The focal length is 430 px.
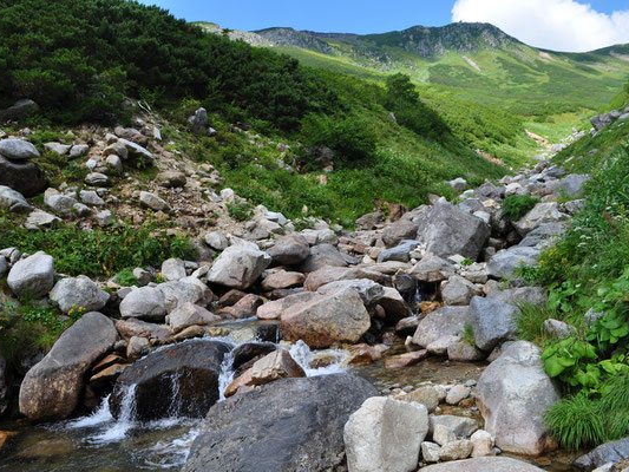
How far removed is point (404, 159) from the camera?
25557 mm

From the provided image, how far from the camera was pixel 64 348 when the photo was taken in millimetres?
7247

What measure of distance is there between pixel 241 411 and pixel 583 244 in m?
5.43

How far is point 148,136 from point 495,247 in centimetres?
1315

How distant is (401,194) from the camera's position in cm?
2145

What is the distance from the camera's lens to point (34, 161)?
12.2m

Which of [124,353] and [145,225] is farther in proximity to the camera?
[145,225]

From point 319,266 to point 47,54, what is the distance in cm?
1273

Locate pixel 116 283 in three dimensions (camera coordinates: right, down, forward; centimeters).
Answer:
(-462, 111, 979)

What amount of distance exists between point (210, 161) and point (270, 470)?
1506cm

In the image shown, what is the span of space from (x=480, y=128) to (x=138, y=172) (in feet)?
150

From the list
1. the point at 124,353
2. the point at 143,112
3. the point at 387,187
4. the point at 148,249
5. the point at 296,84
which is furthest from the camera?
the point at 296,84

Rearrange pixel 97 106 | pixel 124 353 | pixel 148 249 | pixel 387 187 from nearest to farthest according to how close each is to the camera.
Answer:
pixel 124 353, pixel 148 249, pixel 97 106, pixel 387 187

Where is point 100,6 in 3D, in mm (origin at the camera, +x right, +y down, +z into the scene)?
(-11012, -11831, 21663)

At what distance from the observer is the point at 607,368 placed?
439cm

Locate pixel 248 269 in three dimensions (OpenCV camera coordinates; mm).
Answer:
(-1683, 853, 10775)

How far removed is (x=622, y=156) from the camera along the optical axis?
8113 mm

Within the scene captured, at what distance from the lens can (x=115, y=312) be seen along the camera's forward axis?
916 centimetres

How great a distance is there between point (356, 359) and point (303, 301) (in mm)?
1978

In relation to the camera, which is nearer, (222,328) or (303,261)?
(222,328)

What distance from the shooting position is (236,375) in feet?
23.3

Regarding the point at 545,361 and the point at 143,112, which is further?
the point at 143,112

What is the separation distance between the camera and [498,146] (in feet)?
157
